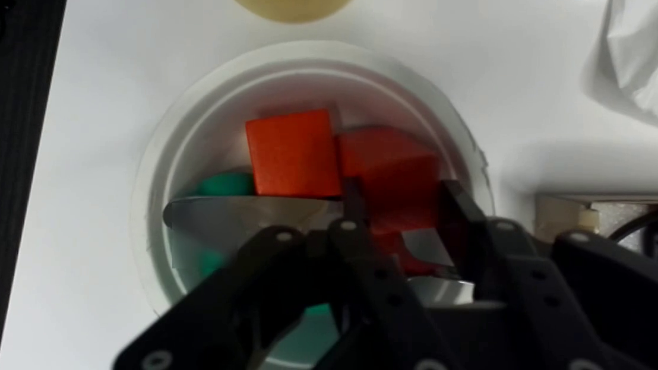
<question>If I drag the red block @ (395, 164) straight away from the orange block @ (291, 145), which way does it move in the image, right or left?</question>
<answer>Right</answer>
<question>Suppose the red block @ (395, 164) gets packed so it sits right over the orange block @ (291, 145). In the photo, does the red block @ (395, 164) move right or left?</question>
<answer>Left</answer>
